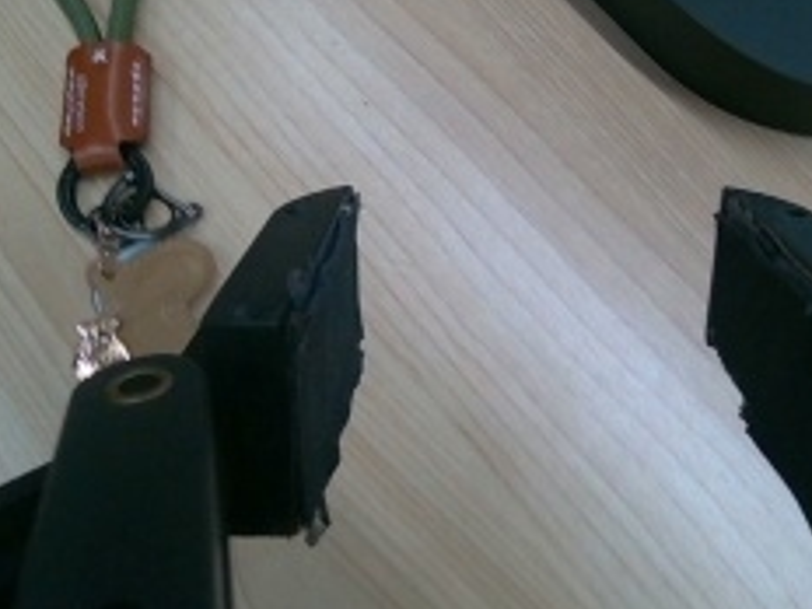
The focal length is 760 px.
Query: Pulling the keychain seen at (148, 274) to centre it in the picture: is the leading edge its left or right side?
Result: right
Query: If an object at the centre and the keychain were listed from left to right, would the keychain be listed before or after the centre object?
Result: before
